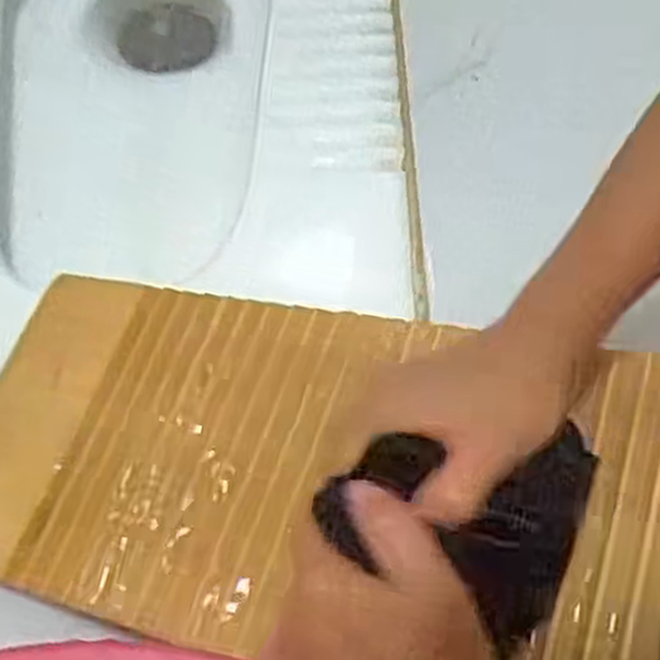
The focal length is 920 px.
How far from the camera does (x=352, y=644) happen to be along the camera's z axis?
337 millimetres

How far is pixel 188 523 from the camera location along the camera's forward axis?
52.6 centimetres

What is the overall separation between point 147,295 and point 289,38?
282 mm

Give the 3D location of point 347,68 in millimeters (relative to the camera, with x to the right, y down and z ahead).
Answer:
(15, -214, 741)

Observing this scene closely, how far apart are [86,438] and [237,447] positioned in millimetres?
101

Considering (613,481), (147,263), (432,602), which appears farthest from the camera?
(147,263)

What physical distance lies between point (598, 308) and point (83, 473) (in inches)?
12.99

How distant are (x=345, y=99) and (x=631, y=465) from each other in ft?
1.349

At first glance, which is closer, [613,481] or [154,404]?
[613,481]

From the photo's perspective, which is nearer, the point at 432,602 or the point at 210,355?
the point at 432,602

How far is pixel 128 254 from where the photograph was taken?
81.5 centimetres

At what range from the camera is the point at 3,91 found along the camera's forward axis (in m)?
0.815

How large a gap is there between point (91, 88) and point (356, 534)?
633mm

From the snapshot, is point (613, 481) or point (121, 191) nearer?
point (613, 481)

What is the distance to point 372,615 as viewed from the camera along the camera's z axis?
1.108ft

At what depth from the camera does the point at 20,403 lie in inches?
23.30

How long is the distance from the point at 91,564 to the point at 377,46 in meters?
0.462

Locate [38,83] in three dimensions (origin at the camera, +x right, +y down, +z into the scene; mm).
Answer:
(-264, -224, 837)

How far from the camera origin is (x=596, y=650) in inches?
15.67

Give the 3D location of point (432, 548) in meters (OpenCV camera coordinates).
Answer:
(0.038, 0.080, 0.344)

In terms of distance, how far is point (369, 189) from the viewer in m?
0.720

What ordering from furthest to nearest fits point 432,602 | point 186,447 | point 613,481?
1. point 186,447
2. point 613,481
3. point 432,602

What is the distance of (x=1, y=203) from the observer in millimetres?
773
